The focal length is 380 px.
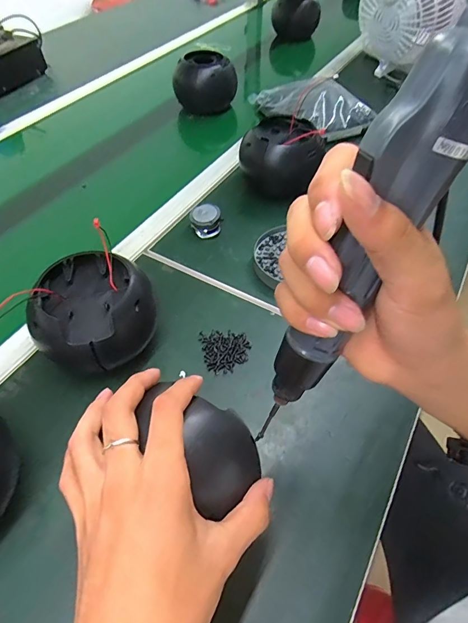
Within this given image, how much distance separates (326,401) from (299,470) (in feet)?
0.25

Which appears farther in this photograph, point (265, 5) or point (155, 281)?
point (265, 5)

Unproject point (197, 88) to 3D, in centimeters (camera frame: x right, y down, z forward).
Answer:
(-7.4, -45.6, 78.1)

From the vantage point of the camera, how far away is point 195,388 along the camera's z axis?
259 millimetres

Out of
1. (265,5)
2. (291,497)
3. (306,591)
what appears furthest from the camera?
(265,5)

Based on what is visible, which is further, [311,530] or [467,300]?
[467,300]

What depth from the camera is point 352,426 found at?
0.38m

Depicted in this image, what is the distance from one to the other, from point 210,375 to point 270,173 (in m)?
0.35

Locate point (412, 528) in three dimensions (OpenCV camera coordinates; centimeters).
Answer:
(26.0, 31.6, 55.8)

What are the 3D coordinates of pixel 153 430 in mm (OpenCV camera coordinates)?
(-46, 69, 221)

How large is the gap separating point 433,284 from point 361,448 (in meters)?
0.26

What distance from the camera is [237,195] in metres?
0.59

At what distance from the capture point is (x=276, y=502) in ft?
1.12

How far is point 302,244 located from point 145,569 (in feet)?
0.56

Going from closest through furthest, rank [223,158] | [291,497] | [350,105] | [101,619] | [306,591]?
[101,619], [306,591], [291,497], [223,158], [350,105]

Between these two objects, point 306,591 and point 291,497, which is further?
point 291,497

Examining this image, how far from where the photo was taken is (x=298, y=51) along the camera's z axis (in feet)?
3.74

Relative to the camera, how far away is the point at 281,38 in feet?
3.93

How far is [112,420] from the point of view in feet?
0.76

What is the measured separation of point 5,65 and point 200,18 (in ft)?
2.94

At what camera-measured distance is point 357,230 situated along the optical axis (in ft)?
0.50

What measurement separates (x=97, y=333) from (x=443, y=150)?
319mm

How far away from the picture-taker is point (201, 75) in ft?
2.51
